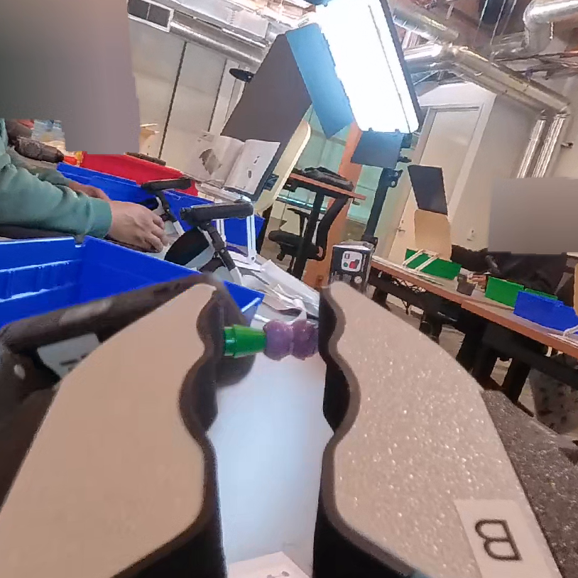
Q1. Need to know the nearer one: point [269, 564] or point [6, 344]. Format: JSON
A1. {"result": "point [6, 344]"}

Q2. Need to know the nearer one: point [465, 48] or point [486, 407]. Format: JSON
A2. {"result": "point [486, 407]"}

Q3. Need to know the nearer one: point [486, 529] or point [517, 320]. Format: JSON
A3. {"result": "point [486, 529]"}

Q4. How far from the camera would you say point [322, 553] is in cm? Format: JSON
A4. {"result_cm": 7.5}

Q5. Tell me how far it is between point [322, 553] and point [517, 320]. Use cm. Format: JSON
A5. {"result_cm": 232.8}

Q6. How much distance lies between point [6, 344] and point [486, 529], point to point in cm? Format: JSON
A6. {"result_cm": 20.4}

